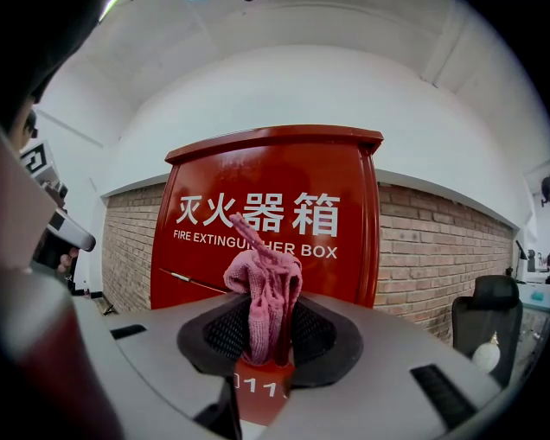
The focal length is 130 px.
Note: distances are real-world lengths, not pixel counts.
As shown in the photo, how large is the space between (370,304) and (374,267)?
0.041m

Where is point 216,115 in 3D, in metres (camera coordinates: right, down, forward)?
(-0.324, -0.596, 0.596)

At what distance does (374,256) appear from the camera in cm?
11.5

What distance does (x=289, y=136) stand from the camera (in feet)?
0.493

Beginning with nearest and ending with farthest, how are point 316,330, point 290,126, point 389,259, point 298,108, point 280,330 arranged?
point 316,330 < point 280,330 < point 290,126 < point 389,259 < point 298,108

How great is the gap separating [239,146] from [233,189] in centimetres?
6.8

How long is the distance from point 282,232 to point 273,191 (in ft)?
0.157

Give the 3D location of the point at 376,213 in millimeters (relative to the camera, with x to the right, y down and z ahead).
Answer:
(110, -9, 123)

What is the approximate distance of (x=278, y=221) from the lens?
139mm

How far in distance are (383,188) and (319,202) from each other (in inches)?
24.86

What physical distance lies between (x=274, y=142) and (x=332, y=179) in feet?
0.290

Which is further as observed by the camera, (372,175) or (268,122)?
(268,122)

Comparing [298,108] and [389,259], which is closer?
[389,259]

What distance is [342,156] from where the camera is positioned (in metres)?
0.138

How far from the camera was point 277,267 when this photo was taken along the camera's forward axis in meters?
0.085

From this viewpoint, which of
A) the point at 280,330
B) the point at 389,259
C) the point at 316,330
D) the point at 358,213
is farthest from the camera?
the point at 389,259

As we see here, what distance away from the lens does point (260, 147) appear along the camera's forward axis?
0.163 meters

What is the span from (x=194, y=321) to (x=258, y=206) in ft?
0.396

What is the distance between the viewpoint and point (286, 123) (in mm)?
514

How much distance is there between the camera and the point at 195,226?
0.532 feet

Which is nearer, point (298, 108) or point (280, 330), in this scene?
point (280, 330)

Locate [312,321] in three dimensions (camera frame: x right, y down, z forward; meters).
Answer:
(0.022, 0.058, 0.062)

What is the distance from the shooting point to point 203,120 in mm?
607
